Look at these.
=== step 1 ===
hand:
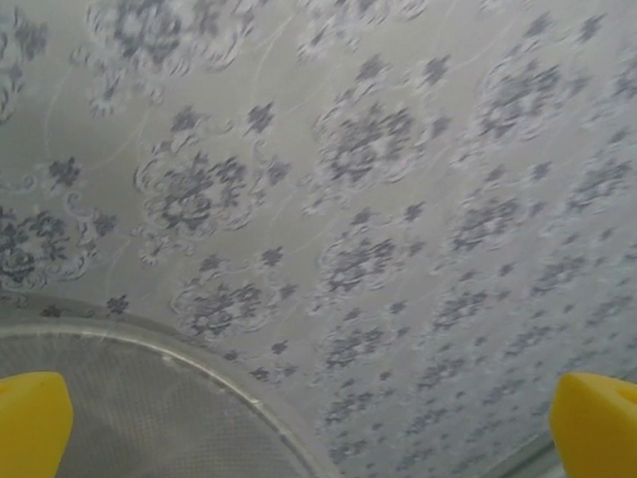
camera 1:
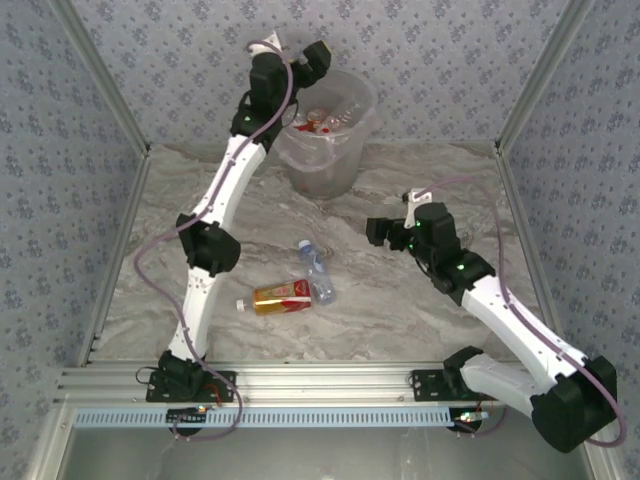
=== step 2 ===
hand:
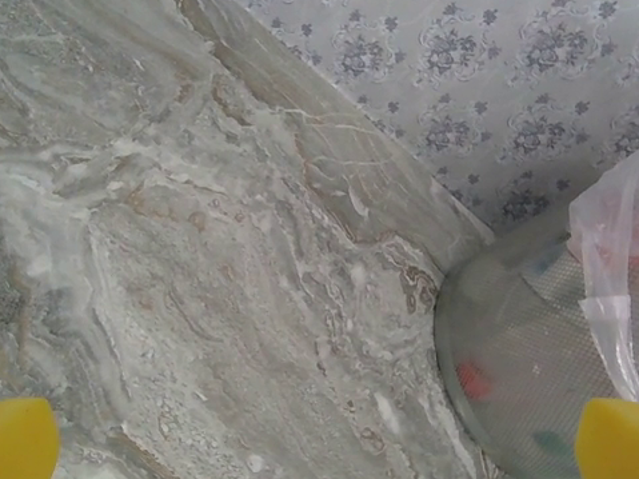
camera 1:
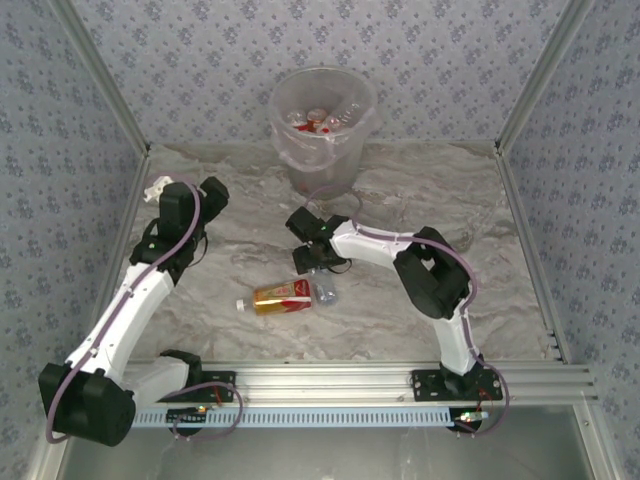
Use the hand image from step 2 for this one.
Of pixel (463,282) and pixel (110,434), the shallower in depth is pixel (110,434).
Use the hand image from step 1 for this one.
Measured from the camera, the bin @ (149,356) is 0.25 m away.
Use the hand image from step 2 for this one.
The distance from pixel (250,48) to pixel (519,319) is 0.33 m.
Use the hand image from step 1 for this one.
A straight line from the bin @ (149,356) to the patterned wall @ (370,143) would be 0.16 m long.
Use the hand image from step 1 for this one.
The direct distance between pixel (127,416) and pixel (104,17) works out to 0.21 m.
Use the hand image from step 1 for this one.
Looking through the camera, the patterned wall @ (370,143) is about 0.24 m away.
